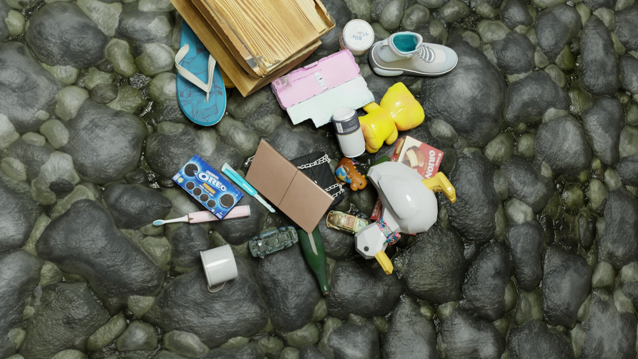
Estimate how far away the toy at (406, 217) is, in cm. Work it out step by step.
Opposite edges: (440, 171), (364, 257)
True span: about 27.2 cm
Span in pixels = sqrt((440 - 364)^2 + (257 - 171)^2) = 115 px
Focal length: about 460 px
Distance = focal length * true span / span in pixels = 460 * 27.2 / 115 = 108.8 cm
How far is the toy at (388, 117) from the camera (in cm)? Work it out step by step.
Opposite edges: (365, 149), (423, 109)
True span: about 18.2 cm
Span in pixels = sqrt((423 - 365)^2 + (149 - 109)^2) = 70 px
Distance = focal length * true span / span in pixels = 460 * 18.2 / 70 = 119.6 cm
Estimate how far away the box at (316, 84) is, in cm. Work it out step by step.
Opposite edges: (281, 106), (360, 69)
True span: about 22.1 cm
Span in pixels = sqrt((360 - 281)^2 + (106 - 69)^2) = 87 px
Distance = focal length * true span / span in pixels = 460 * 22.1 / 87 = 116.9 cm
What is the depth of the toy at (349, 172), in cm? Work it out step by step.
Opposite edges: (341, 159), (362, 189)
True span: about 9.4 cm
Span in pixels = sqrt((362 - 341)^2 + (189 - 159)^2) = 37 px
Distance = focal length * true span / span in pixels = 460 * 9.4 / 37 = 116.9 cm
